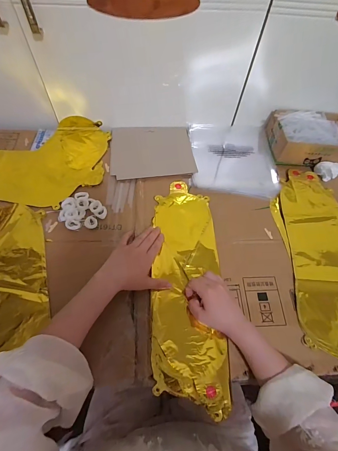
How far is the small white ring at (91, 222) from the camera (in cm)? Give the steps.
Opposite edges: (91, 215), (91, 229)
Physical span ≈ 3.0 cm
Span in pixels = 229 - 215 = 14 px
Focal length ≈ 260 px
Distance from the camera = focal length * physical span / span in pixels = 260 * 3.0 / 14 = 55.7 cm
